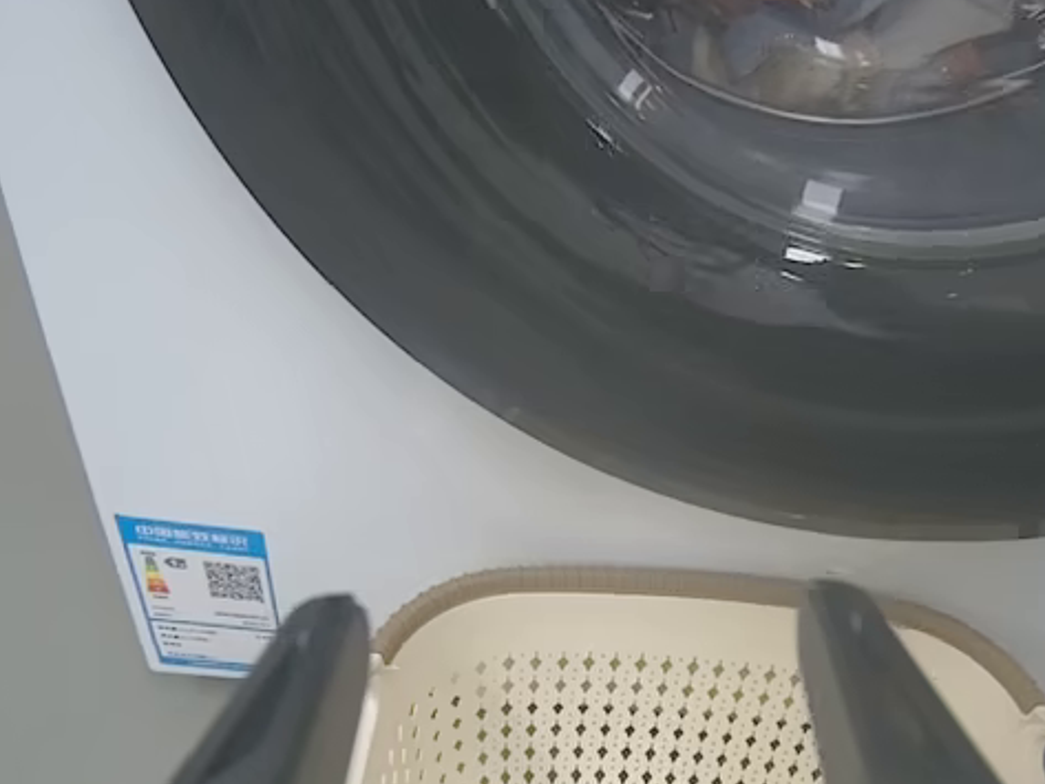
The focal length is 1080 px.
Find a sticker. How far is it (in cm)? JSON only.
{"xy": [197, 564], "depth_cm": 48.3}
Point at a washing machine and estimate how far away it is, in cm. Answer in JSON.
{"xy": [659, 115], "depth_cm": 35.6}
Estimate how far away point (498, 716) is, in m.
0.492
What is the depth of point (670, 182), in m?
0.355
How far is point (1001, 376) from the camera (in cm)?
35.9
